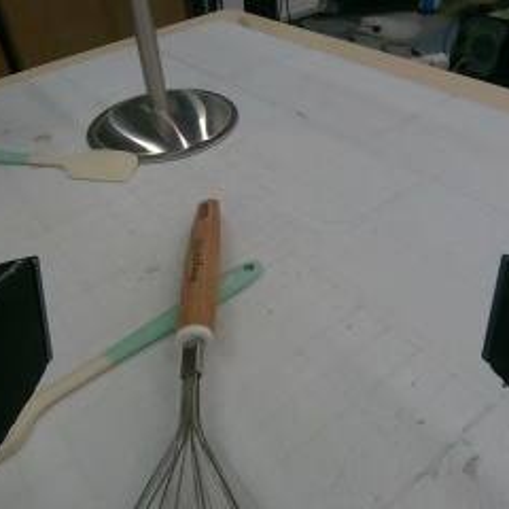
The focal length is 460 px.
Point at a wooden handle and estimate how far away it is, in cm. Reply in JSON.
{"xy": [202, 255], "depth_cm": 26.6}
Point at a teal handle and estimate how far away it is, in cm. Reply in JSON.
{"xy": [244, 272], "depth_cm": 28.1}
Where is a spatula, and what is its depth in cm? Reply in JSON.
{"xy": [96, 164], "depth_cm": 40.4}
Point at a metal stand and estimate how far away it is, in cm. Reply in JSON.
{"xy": [168, 124], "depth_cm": 42.9}
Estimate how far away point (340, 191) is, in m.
0.339
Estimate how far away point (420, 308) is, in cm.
25.3
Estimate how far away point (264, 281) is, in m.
0.281
